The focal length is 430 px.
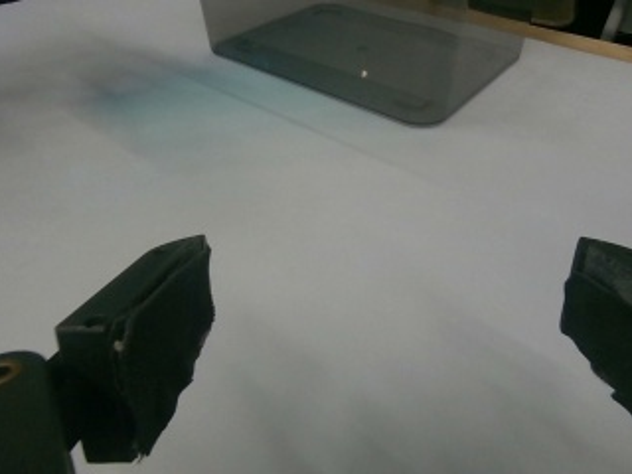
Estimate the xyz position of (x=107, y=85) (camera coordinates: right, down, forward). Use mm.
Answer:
(-158, -115, 335)

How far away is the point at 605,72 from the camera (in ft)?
1.07

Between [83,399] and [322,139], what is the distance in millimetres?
226

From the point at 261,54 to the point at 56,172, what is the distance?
0.547 feet

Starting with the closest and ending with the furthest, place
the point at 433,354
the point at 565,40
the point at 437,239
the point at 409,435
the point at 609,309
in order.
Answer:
the point at 609,309 → the point at 409,435 → the point at 433,354 → the point at 437,239 → the point at 565,40

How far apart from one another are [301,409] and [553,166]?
198 millimetres

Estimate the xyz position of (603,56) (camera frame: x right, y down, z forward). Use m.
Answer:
(0.244, -0.153, 0.346)

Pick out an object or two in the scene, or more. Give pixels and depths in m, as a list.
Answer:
- box (360, 48): 0.267 m

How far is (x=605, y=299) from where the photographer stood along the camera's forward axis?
77 millimetres

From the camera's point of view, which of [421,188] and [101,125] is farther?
[101,125]

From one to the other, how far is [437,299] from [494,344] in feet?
0.10

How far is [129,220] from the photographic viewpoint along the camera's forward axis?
0.738 ft

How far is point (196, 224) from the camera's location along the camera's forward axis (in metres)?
0.22

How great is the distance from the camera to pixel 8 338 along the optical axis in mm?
178

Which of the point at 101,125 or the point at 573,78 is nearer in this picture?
the point at 101,125

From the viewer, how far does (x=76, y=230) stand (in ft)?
0.73

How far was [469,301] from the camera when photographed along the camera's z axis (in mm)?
178

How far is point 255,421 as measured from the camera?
0.487 ft
